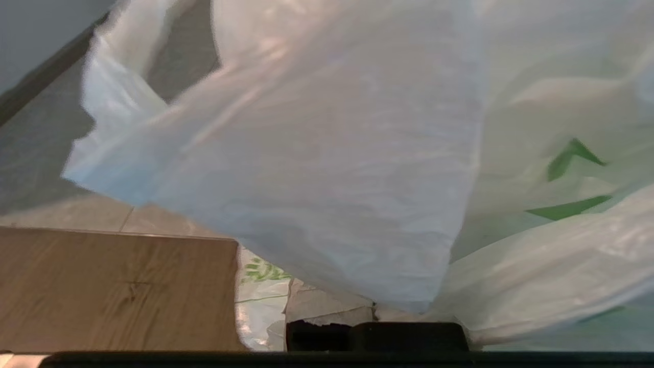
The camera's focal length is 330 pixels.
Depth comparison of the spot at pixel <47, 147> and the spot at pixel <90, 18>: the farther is the spot at pixel <90, 18>.
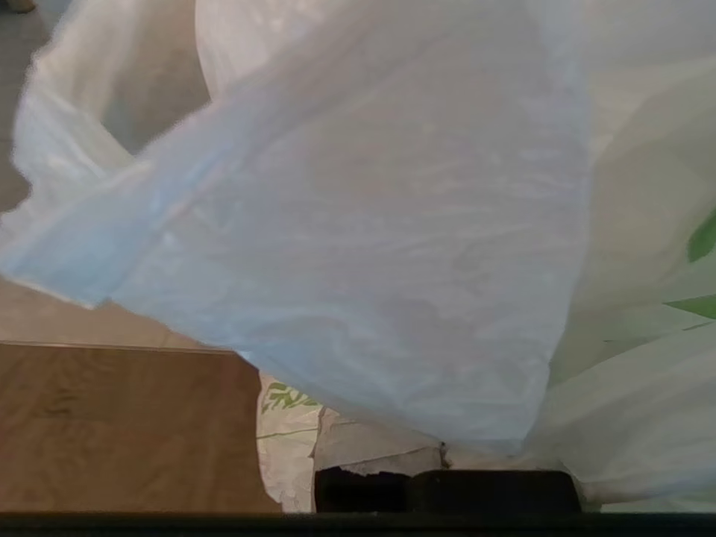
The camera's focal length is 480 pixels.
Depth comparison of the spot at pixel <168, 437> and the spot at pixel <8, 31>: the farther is the spot at pixel <8, 31>.
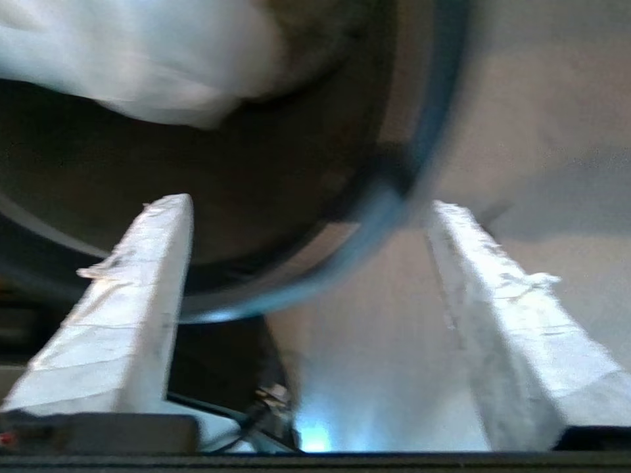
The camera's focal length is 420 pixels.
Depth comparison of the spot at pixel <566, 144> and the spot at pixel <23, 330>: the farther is the spot at pixel <566, 144>.
